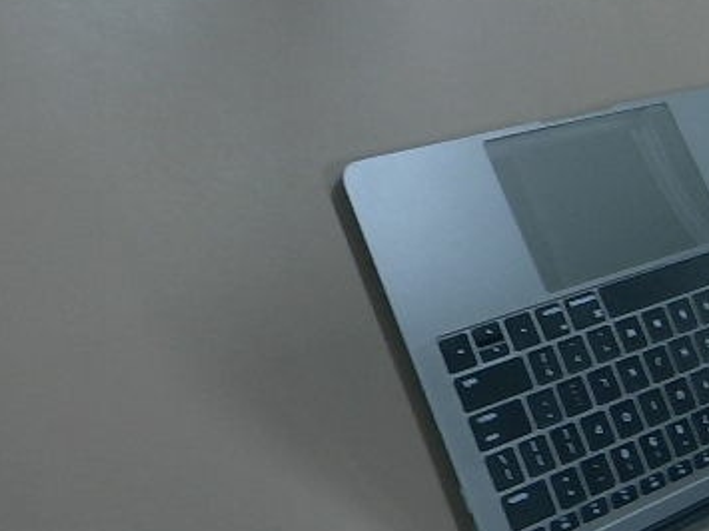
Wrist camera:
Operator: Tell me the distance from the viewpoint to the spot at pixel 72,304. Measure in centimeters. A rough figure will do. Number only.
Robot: 37
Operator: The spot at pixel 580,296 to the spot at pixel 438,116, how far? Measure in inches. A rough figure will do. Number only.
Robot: 5
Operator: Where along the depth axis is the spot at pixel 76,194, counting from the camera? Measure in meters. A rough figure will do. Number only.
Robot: 0.38
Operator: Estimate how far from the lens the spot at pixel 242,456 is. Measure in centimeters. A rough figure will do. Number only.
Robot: 38
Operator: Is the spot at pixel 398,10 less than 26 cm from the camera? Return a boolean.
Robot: false
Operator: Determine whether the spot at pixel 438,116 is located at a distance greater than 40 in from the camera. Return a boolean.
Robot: false
